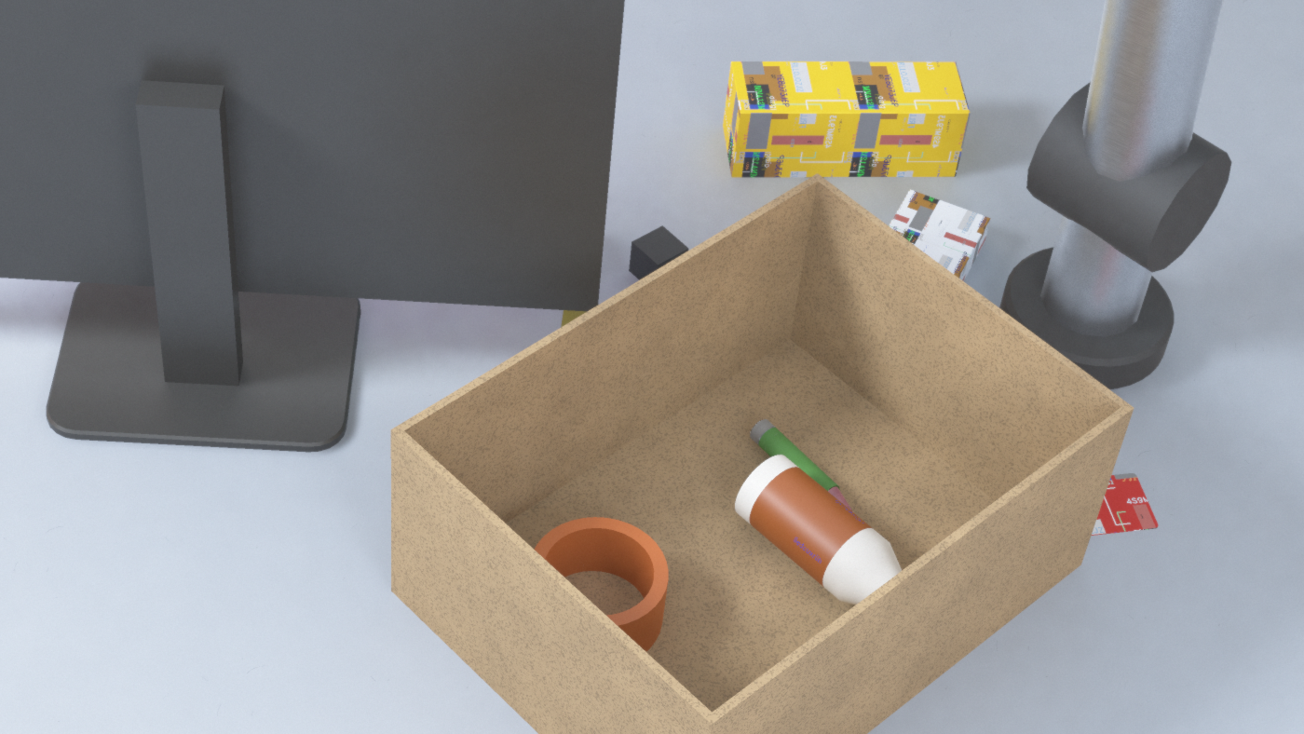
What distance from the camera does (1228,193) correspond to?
2.012 meters

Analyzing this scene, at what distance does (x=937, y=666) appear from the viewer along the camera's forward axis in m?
1.620

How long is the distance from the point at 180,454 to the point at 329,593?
0.171 metres

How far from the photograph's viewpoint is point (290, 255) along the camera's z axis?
1696 mm

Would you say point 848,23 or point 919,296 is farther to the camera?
point 848,23

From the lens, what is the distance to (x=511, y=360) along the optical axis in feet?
5.177

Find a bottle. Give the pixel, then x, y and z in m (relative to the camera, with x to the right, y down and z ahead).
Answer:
(816, 530), at (0.115, 0.115, 1.650)

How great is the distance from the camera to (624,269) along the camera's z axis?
1890 mm

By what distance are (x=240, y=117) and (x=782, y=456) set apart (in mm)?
451

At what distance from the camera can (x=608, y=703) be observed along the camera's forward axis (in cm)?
147.7

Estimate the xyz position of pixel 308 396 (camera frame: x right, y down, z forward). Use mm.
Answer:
(-256, 22, 1756)

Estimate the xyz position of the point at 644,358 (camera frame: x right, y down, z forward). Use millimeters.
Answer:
(-6, -6, 1697)

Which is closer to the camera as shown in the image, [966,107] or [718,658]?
[718,658]

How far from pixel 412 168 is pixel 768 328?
1.078 ft

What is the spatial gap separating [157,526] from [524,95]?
0.407 meters

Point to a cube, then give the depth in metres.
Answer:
[654, 251], 1.860 metres

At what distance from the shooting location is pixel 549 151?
5.325 feet

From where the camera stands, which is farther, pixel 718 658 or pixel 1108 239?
pixel 1108 239

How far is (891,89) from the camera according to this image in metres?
1.959
